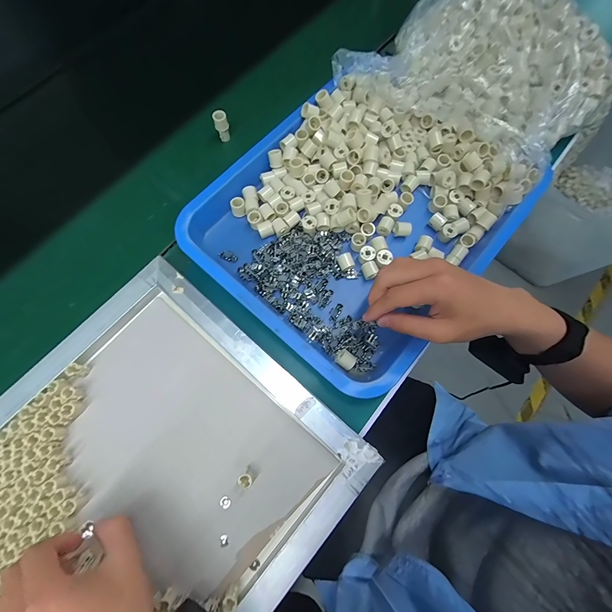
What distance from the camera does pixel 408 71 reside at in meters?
0.438

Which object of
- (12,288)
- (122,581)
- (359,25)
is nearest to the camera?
(122,581)

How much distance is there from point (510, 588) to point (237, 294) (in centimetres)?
35.4

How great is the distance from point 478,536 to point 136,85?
95.2 centimetres

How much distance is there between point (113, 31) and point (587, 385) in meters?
0.981

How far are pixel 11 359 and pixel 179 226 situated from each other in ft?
0.866

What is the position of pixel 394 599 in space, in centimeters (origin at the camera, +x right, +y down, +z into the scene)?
(8.4, 27.7, 28.5)

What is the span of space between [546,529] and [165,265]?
0.454m

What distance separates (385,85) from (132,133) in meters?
0.572

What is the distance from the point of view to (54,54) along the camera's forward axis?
0.591m

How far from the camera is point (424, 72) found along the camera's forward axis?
443mm

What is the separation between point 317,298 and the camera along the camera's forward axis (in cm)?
39.1

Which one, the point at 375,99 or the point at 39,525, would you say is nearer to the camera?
the point at 39,525

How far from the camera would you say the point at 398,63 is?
0.411m

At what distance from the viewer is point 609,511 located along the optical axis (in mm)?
206

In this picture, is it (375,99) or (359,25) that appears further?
(359,25)

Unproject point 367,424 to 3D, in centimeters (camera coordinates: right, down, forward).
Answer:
(7.2, 14.0, 35.7)

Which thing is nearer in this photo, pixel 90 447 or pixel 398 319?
pixel 398 319

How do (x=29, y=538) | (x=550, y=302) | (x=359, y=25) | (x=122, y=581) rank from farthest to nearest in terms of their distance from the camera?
(x=550, y=302), (x=359, y=25), (x=29, y=538), (x=122, y=581)

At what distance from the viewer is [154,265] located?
387 millimetres

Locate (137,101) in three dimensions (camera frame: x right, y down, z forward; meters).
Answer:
(-0.372, -0.451, 0.665)

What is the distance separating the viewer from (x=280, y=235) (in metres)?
0.409

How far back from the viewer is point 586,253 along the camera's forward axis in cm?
94.7
